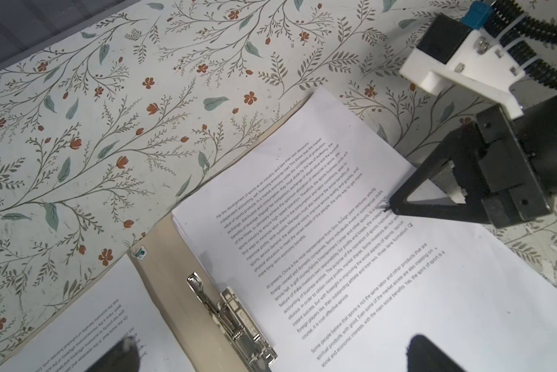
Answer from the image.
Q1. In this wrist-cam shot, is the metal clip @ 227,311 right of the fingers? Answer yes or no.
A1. No.

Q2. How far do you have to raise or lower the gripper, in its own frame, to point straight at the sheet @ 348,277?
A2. Down by 0.093 m.

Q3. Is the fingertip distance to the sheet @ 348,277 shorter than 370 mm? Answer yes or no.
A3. Yes.

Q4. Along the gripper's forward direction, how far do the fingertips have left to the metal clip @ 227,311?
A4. About 0.125 m.

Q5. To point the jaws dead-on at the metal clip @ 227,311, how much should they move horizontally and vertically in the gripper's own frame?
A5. Left by 0.040 m, down by 0.121 m.

